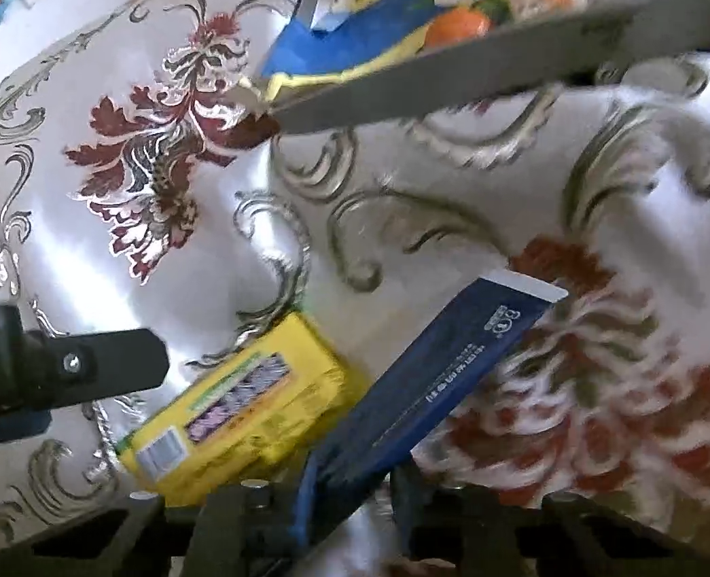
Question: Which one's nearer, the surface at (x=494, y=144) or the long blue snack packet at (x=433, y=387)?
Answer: the long blue snack packet at (x=433, y=387)

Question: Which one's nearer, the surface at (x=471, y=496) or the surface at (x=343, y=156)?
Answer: the surface at (x=471, y=496)

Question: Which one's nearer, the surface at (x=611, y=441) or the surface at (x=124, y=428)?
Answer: the surface at (x=611, y=441)

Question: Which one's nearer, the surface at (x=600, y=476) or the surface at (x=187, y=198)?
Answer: the surface at (x=600, y=476)

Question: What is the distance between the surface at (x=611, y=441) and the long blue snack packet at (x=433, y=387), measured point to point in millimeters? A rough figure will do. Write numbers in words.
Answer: seventy millimetres

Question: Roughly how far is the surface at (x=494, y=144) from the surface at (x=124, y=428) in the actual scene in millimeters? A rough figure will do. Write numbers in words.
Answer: one hundred ninety-three millimetres

